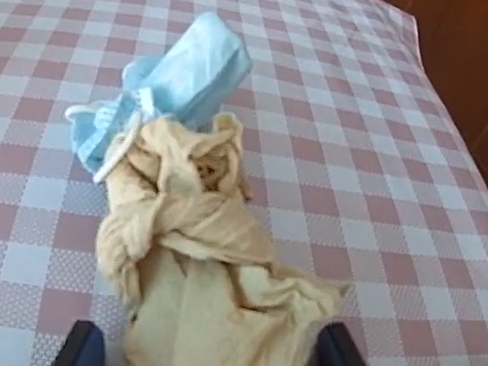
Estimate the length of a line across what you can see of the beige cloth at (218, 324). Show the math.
Real size ≈ 4.7 cm
Endpoints: (124, 342), (341, 301)
Apparent size = √((341 - 124)² + (342 - 301)²) = 221 px
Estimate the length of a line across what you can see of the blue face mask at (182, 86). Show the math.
Real size ≈ 6.7 cm
Endpoints: (78, 158), (243, 45)
Apparent size = √((243 - 78)² + (158 - 45)²) = 200 px
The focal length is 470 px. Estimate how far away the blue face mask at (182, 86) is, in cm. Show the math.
Distance = focal length × real size / apparent size = 470 × 6.7 / 200 = 15.7 cm
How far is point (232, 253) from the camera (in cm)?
10.3
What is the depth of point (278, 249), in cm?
16.1
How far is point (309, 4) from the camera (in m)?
0.310
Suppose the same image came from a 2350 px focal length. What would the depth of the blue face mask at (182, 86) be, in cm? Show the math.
Distance = focal length × real size / apparent size = 2350 × 6.7 / 200 = 78.7 cm
